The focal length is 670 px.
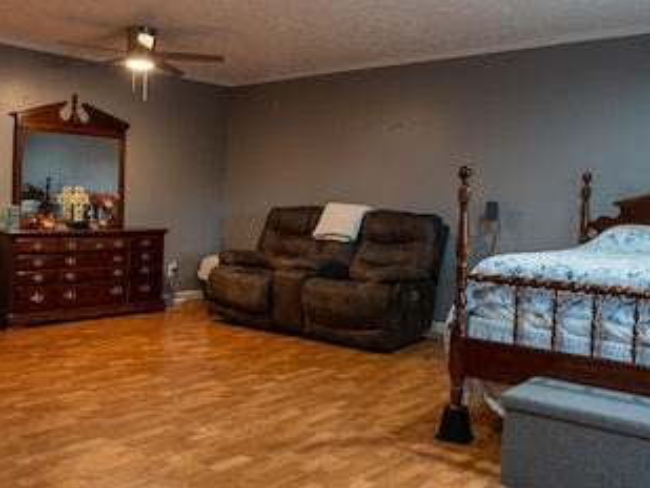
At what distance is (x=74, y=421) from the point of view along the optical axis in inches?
129

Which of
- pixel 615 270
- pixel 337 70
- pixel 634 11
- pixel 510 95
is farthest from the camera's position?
pixel 337 70

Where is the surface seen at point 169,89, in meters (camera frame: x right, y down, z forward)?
(-1.64, -1.62, 6.82)

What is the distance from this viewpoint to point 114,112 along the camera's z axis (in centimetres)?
634

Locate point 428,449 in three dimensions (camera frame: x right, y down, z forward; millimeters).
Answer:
(469, 955, 3189)

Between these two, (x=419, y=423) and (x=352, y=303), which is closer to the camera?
(x=419, y=423)

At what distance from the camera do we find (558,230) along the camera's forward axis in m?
5.34

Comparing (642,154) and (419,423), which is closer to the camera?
(419,423)

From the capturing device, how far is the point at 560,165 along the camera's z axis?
5.31 m

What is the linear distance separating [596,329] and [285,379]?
189 cm

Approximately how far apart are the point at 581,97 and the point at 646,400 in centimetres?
301

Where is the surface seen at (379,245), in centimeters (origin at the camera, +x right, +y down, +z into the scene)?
(46, 0, 586)

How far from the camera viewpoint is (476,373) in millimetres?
3392

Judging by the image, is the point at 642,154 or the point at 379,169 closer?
the point at 642,154

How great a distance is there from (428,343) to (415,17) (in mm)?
2535

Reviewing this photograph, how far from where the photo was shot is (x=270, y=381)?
163 inches

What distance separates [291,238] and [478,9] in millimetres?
2826

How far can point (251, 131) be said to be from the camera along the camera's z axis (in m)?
7.25

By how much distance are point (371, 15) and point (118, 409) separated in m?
3.06

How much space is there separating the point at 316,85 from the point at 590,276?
4.13m

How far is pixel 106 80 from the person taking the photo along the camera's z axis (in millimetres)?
6239

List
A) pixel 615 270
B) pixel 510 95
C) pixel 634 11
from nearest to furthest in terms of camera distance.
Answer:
pixel 615 270 → pixel 634 11 → pixel 510 95

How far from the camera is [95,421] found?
3.29 meters
